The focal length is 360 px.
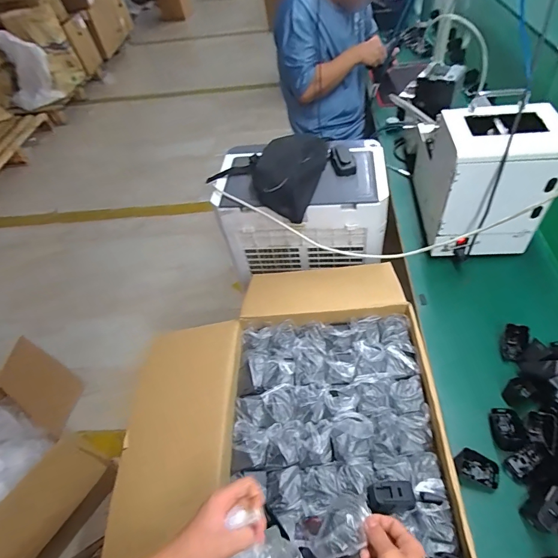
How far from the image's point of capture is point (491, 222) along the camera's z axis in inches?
30.68

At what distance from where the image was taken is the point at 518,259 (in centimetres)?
85.3

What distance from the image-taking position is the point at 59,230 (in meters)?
2.129

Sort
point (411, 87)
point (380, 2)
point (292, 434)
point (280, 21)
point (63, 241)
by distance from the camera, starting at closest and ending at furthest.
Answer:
1. point (292, 434)
2. point (411, 87)
3. point (280, 21)
4. point (380, 2)
5. point (63, 241)

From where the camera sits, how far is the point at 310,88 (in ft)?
4.949

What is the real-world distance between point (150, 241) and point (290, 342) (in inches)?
65.53

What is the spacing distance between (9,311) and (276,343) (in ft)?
5.400

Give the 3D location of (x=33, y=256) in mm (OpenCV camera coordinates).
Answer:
(-1246, -96, 1991)

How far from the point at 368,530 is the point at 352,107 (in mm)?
1641

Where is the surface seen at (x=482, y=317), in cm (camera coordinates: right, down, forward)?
(55.6, 10.7, 91.7)

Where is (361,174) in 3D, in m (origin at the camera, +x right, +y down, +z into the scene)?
(0.224, -0.270, 0.957)

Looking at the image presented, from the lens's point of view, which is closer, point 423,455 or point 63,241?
point 423,455

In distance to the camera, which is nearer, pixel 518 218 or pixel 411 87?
pixel 518 218

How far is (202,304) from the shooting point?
194.6cm

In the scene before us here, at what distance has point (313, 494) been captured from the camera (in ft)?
1.822

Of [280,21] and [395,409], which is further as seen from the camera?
[280,21]

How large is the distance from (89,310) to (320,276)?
1.413 meters

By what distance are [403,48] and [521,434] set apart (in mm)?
1597

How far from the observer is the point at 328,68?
1476mm

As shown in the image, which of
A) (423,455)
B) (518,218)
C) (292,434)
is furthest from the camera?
(518,218)

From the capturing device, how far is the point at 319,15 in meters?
1.463

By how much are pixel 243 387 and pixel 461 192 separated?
617 mm

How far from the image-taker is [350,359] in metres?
0.724
